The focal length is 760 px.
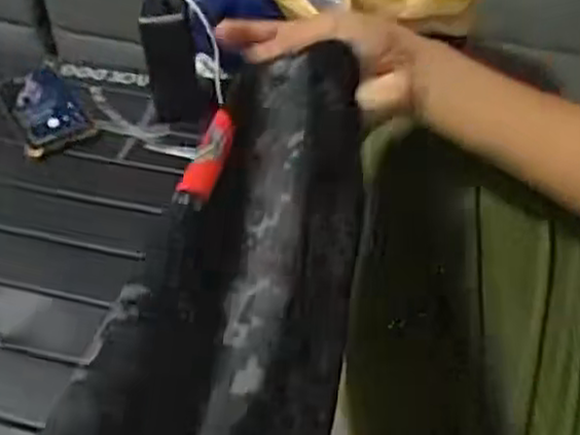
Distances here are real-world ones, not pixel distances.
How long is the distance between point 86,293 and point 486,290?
34.6 cm

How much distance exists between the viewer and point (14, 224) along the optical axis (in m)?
0.738

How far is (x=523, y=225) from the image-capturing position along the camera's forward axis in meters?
0.512

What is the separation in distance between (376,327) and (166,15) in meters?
0.414

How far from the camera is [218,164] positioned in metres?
0.349

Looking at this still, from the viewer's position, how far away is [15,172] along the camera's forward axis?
78.6 centimetres

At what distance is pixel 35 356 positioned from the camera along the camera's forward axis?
0.630 m

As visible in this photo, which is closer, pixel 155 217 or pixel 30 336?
pixel 30 336

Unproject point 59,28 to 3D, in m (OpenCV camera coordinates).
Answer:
(-0.406, -0.334, 1.317)

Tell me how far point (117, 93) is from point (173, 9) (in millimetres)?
146

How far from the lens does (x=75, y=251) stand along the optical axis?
71.3cm

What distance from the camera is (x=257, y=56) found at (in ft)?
1.448

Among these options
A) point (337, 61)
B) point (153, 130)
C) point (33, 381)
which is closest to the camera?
point (337, 61)

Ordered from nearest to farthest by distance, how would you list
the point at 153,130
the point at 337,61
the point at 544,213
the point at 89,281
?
the point at 337,61
the point at 544,213
the point at 89,281
the point at 153,130

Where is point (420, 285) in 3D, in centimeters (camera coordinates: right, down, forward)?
(8.9, 4.5, 52.4)

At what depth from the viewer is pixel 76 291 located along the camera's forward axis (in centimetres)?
67.9

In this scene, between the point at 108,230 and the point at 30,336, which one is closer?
the point at 30,336

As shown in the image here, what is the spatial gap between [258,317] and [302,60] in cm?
14.6

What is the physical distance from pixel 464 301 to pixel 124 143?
1.454 ft

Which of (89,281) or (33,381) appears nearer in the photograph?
(33,381)

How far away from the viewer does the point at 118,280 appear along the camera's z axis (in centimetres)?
68.3

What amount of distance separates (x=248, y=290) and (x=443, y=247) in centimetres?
22.5

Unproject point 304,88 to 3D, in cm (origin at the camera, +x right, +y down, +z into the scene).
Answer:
(0.8, -6.8, 39.4)
